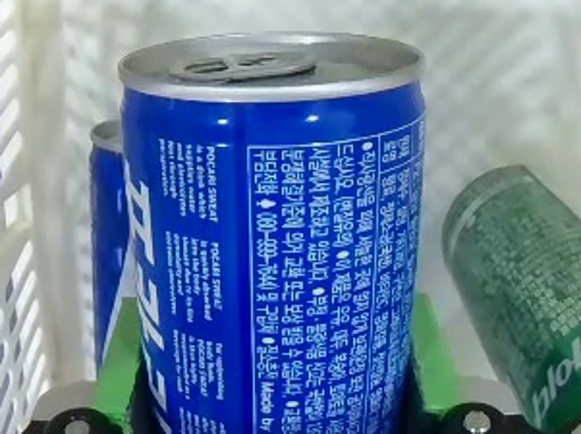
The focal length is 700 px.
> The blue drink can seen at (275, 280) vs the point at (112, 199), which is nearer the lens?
The blue drink can seen at (275, 280)
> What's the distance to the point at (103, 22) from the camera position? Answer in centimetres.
21.9 centimetres
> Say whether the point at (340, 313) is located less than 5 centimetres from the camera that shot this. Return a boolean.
False
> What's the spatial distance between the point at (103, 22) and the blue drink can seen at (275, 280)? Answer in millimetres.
150 millimetres
